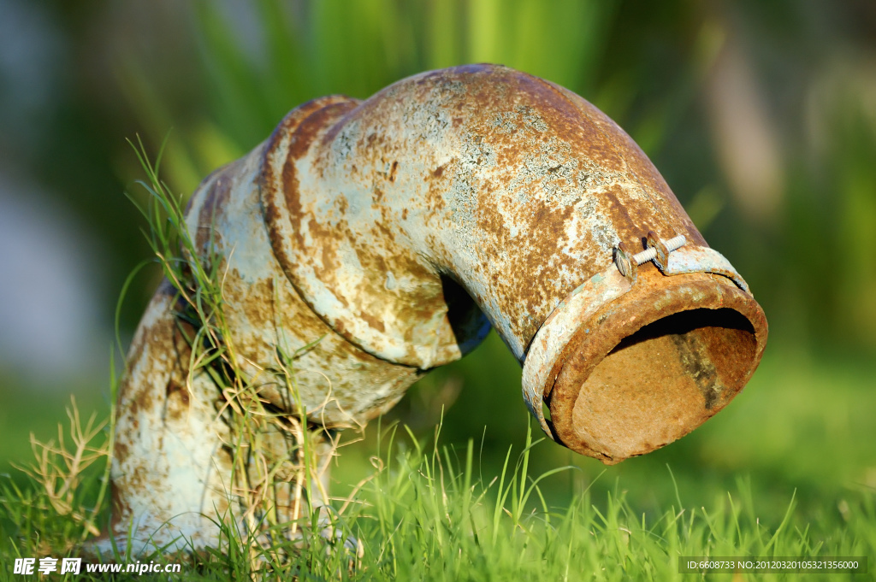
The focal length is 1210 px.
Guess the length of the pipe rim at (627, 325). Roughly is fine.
It measures roughly 110 millimetres.
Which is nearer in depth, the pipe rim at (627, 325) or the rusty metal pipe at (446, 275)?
The pipe rim is the nearer one.
